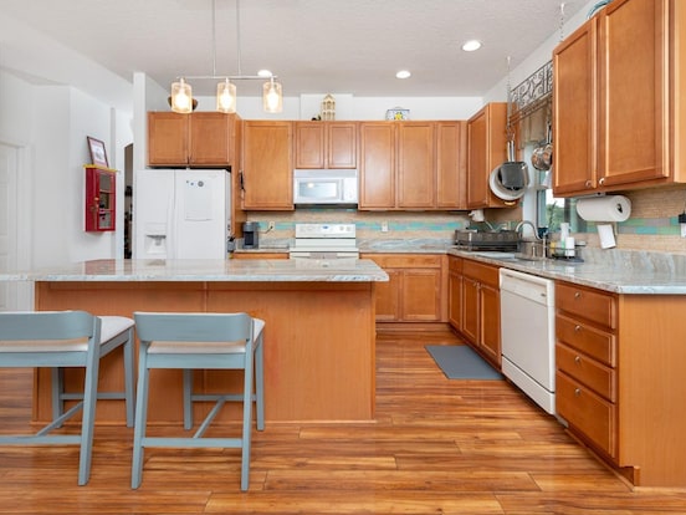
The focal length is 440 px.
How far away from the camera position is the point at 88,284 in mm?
2359

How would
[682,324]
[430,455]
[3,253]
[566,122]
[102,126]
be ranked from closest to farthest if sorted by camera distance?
[682,324] → [430,455] → [566,122] → [3,253] → [102,126]

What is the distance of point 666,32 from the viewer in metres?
1.84

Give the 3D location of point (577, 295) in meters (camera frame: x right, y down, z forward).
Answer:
(1.11, 0.18, 2.05)

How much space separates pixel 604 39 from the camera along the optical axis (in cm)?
223

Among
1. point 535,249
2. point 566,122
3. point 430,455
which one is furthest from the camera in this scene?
point 535,249

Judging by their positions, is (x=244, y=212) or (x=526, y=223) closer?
(x=526, y=223)

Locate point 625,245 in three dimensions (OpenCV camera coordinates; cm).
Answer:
(170, -7, 258)

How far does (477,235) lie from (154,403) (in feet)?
9.83

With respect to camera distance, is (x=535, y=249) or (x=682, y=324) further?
(x=535, y=249)

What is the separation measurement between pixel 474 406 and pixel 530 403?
350mm

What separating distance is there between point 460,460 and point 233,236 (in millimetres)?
3285

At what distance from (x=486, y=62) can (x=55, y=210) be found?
4.79 metres

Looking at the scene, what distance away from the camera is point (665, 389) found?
175 centimetres

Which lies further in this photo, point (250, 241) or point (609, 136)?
point (250, 241)

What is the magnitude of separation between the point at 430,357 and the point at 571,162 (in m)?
1.90

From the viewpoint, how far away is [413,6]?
311 cm

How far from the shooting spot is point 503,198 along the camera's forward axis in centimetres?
408

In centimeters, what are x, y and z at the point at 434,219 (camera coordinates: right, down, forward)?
(108, -45, 513)

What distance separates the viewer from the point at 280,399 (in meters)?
2.38

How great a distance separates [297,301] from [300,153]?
282 cm

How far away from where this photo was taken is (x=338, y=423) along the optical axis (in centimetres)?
236

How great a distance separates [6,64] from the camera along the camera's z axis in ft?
14.2
